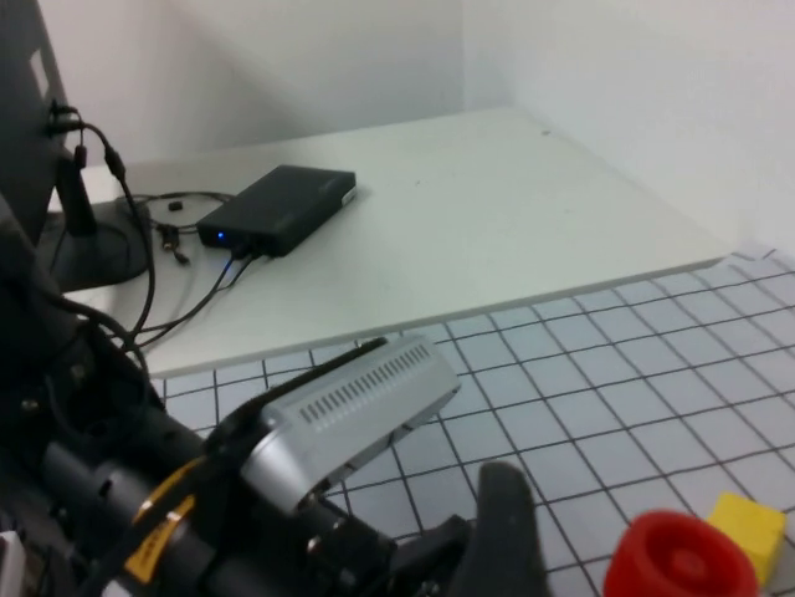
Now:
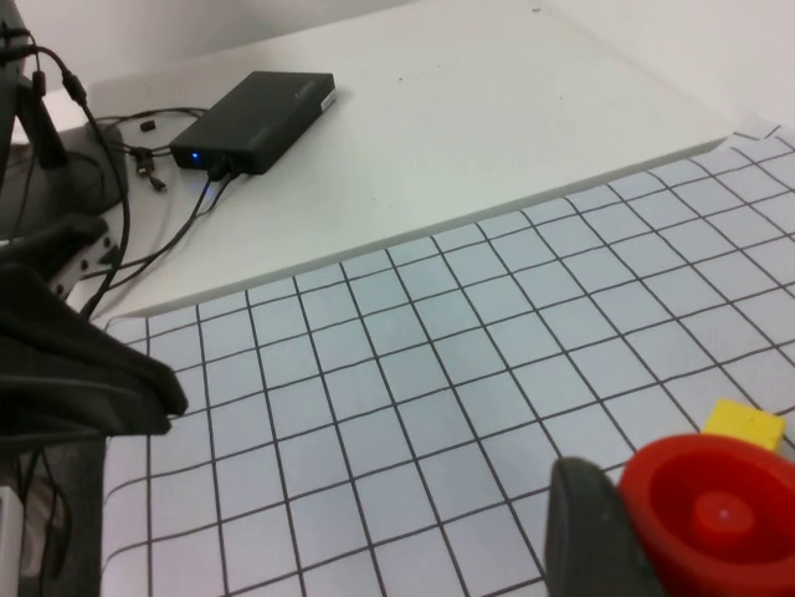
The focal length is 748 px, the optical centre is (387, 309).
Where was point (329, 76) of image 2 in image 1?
[352, 174]
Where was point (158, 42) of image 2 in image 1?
[191, 133]
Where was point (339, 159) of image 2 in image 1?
[358, 249]
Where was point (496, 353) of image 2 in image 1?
[504, 436]
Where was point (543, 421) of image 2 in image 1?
[549, 504]
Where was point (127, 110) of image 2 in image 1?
[156, 190]
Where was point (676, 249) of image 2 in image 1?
[678, 352]
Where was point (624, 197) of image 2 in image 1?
[628, 301]
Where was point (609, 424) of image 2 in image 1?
[614, 511]
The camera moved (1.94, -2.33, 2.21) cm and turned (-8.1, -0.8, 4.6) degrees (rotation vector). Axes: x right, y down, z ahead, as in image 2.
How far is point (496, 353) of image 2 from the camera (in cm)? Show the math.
Same point in image 1: (504, 436)
Lens distortion: small
With the camera's turn undone = (504, 436) rotated by (8.1, 0.8, -4.6) degrees = (519, 319)
Disparity in y = 319 - 353 = -34 px
Pixels from centre = 319 - 309 = 10 px
Depth = (focal length × move down - pixels from centre × move ahead) / disparity = (748 × (-2.33) - 10 × 2.21) / (-34) = (-1742.84 - 22.1) / (-34) = -1764.94 / (-34) = 51.9 cm
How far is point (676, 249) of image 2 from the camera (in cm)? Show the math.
Same point in image 1: (678, 352)
Lens distortion: small
With the camera's turn undone = (678, 352) rotated by (8.1, 0.8, -4.6) degrees = (690, 222)
Disparity in y = 222 - 249 = -27 px
Pixels from centre = 222 - 309 = -87 px
Depth = (focal length × move down - pixels from centre × move ahead) / disparity = (748 × (-2.33) - (-87) × 2.21) / (-27) = (-1742.84 - (-192.27)) / (-27) = -1550.57 / (-27) = 57.4 cm
